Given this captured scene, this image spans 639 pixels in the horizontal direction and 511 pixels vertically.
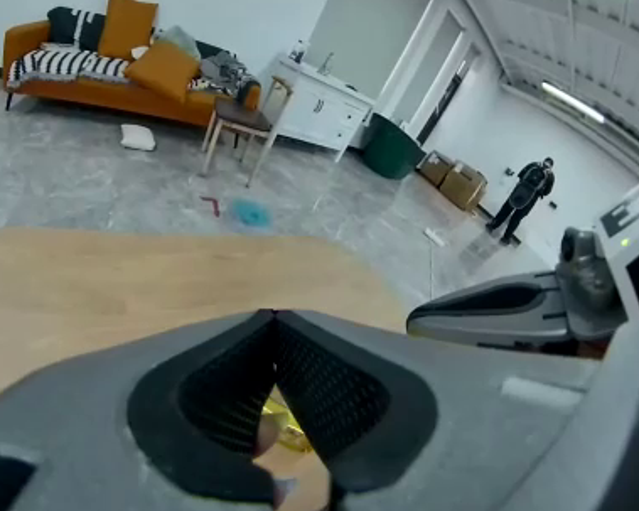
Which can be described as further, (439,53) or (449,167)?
(449,167)

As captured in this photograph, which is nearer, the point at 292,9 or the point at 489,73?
the point at 292,9

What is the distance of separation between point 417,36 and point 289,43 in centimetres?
199.9

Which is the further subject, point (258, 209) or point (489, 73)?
point (489, 73)

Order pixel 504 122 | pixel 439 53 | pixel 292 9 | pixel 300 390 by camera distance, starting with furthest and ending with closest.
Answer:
pixel 504 122, pixel 439 53, pixel 292 9, pixel 300 390

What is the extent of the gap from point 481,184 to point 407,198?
6.324 feet

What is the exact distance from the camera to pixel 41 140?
2.500 ft

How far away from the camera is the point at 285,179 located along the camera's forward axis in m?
1.821

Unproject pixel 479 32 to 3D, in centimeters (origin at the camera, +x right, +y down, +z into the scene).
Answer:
(286.3, -335.1, 290.7)

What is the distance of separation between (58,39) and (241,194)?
1761mm

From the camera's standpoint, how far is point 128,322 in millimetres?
308

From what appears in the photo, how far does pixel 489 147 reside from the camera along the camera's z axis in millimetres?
4762

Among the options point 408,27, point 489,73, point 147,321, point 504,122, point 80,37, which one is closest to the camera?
point 147,321

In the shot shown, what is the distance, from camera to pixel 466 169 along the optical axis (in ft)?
13.288

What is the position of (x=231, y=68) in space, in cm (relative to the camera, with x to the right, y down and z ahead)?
(-65.3, -143.3, 153.8)

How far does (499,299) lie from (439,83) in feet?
15.138

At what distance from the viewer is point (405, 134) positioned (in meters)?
2.723

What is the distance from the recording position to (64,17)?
0.677 m

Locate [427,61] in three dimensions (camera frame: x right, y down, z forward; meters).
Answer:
(1.731, -2.699, 2.982)

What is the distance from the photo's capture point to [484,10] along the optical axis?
2353mm

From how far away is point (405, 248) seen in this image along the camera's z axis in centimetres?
199.9

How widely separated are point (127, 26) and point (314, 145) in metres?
2.223

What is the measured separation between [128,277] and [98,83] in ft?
4.674
